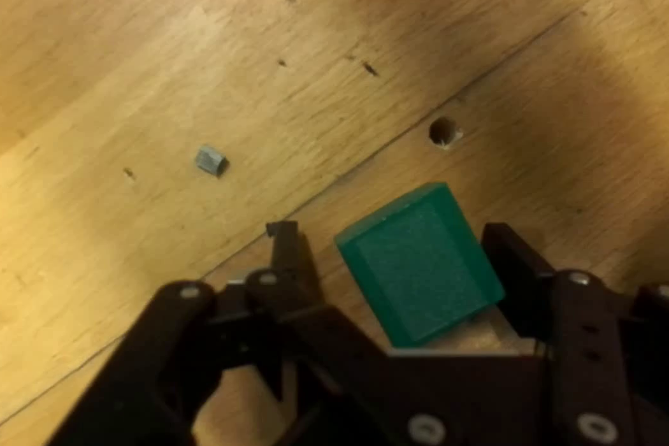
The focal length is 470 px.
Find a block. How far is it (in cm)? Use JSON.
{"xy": [422, 269], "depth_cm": 13.4}
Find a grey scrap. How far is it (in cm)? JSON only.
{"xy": [209, 160], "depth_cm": 16.6}
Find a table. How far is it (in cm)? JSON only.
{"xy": [90, 109], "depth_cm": 17.0}
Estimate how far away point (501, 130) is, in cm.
16.6
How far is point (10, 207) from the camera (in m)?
0.171
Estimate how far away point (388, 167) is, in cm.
16.7
